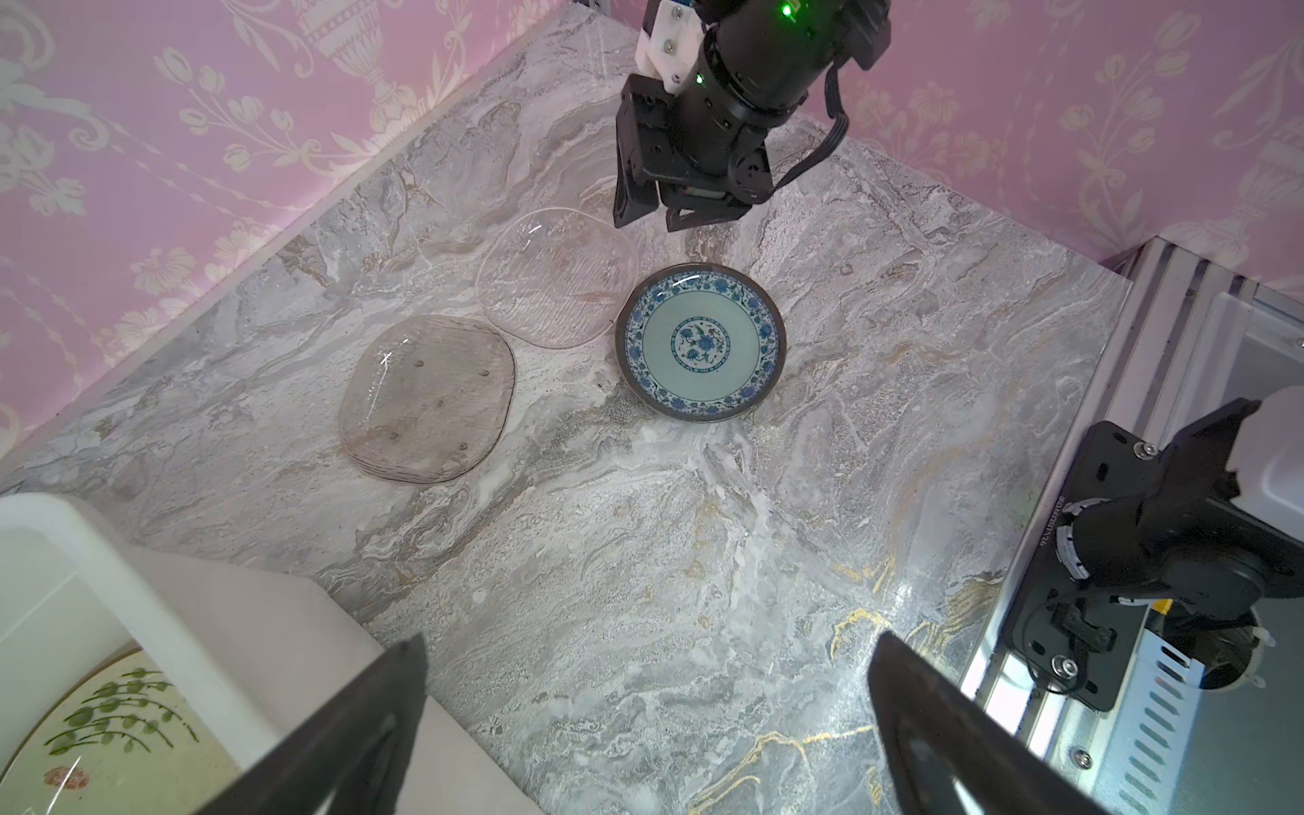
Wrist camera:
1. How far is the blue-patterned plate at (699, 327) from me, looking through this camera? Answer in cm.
About 42.7 centimetres
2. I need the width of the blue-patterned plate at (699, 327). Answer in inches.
About 5.9 inches
